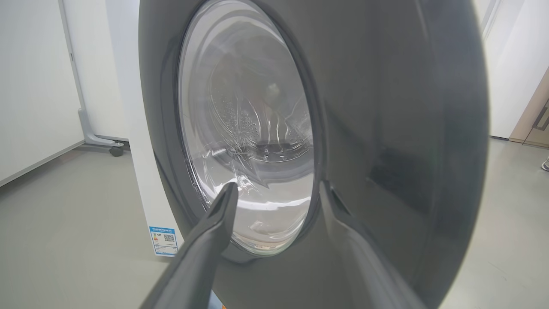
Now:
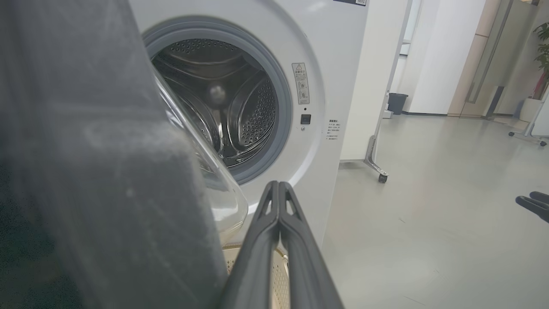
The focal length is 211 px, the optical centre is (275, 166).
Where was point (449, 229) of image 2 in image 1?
[501, 266]
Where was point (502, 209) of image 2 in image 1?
out of view
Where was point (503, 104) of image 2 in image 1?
out of view
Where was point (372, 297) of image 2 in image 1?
out of view
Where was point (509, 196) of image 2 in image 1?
out of view
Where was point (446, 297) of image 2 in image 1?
out of view
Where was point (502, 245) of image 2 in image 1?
out of view
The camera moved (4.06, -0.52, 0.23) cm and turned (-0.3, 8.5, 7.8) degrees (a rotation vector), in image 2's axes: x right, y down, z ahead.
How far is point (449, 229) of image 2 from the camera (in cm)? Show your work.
Match in image 1: (501, 266)
Lens distortion: too large to triangulate
Depth by eye ≈ 86.5 cm
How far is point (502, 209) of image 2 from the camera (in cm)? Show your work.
Match in image 1: out of view, so can't triangulate
Depth by eye ≈ 102.9 cm
